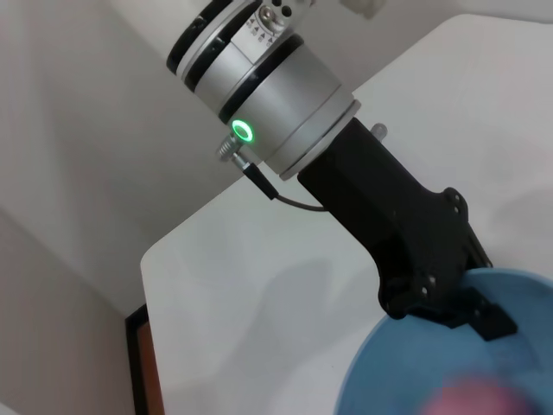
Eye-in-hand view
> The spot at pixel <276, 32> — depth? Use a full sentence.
The range from the camera to the spot at pixel <276, 32> is 290 millimeters.
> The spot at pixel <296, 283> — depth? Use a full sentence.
The range from the camera to the spot at pixel <296, 283> is 532 millimeters.
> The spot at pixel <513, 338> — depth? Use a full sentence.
The range from the camera to the spot at pixel <513, 338> is 347 millimeters.
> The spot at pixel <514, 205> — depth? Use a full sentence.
The range from the camera to the spot at pixel <514, 205> is 454 millimeters.
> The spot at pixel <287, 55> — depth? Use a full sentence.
The range from the camera to the spot at pixel <287, 55> is 295 millimeters.
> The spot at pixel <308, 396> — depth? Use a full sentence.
The range from the camera to the spot at pixel <308, 396> is 419 millimeters.
